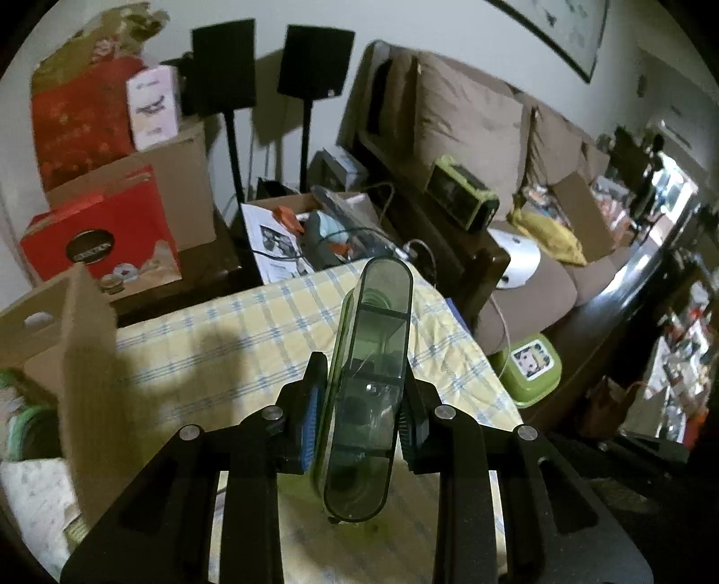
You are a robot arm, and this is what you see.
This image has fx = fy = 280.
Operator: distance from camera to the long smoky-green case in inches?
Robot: 3.3 in
